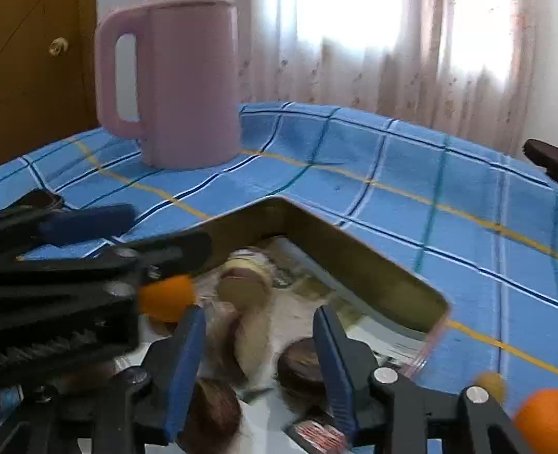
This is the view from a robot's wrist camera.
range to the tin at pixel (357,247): 19 centimeters
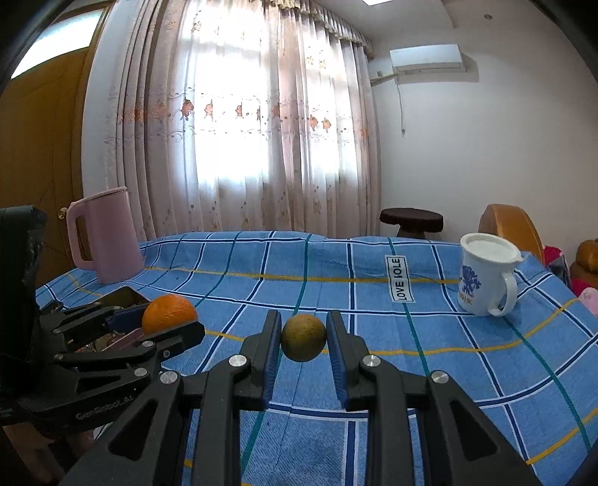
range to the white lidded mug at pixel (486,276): 22 centimeters
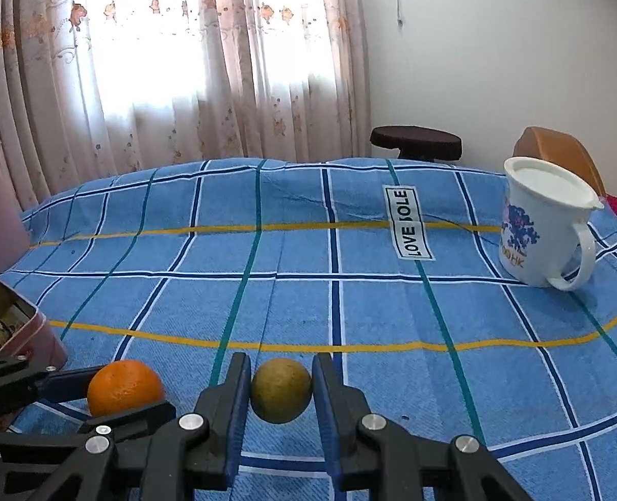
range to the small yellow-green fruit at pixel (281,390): 10 centimeters
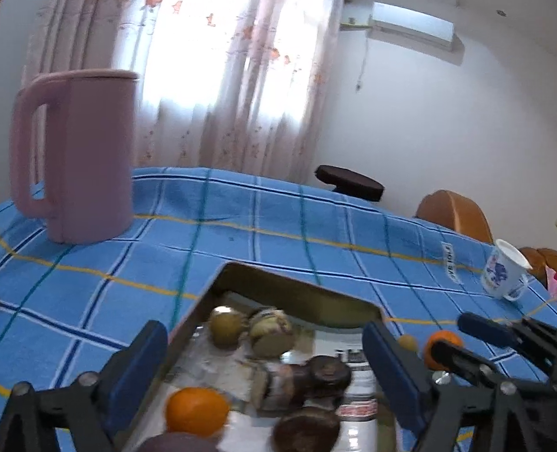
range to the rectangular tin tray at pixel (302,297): 23 centimeters
